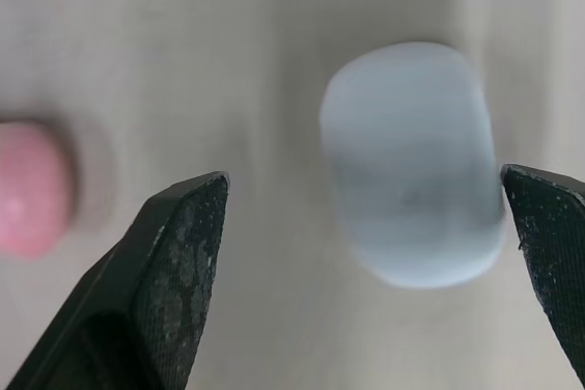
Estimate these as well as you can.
Prompt: The pink soap bar at (35, 177) is the target. Which way does the bare soap bar at (407, 140) have to move in the image to reach it, right or left?
Response: left

Prompt: Is the bare soap bar at (407, 140) too wide to go between the gripper's fingers at their full opening of 10 centimetres?
Response: no

